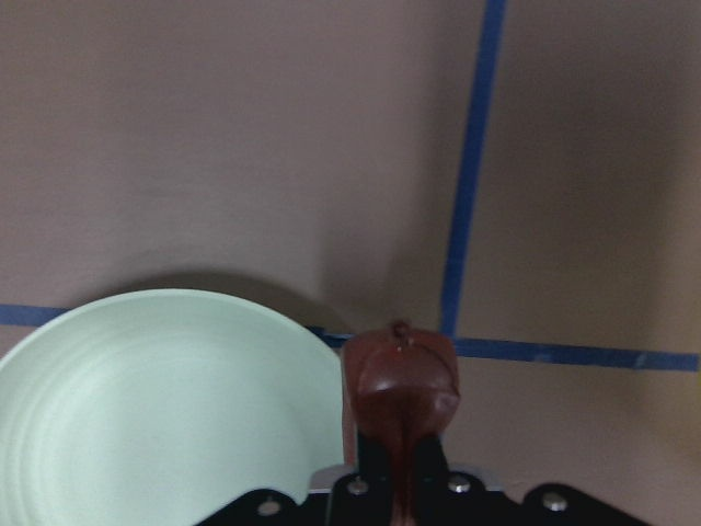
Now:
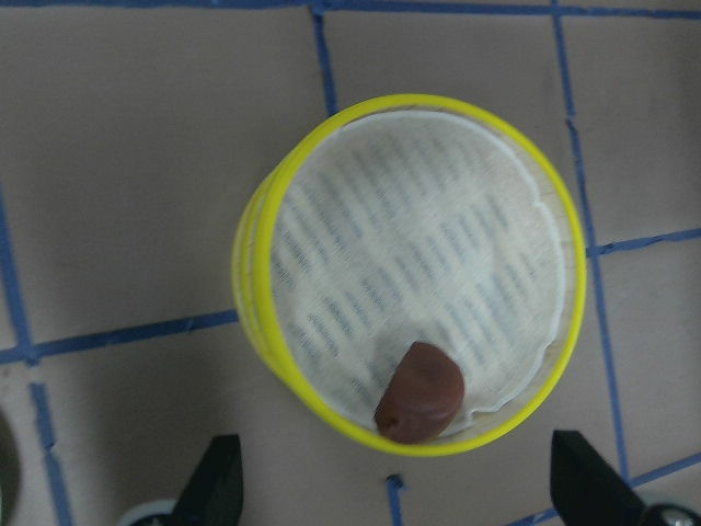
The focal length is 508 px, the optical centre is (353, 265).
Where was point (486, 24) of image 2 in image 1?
out of view
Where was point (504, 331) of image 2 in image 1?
out of view
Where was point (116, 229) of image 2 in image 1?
[602, 212]
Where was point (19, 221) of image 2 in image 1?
[492, 175]
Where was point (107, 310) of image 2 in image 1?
[559, 317]
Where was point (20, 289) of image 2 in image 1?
[469, 264]
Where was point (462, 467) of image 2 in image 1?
out of view
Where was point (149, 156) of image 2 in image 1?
[674, 117]
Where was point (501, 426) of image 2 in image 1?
out of view
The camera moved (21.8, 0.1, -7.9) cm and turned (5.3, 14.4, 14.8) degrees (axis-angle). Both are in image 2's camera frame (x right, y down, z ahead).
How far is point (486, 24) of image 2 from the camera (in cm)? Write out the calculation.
Same point in image 1: out of view, so can't triangulate
Depth by eye ≈ 46.0 cm
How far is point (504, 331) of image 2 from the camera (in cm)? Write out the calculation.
Same point in image 1: out of view, so can't triangulate
Depth by eye ≈ 35.8 cm
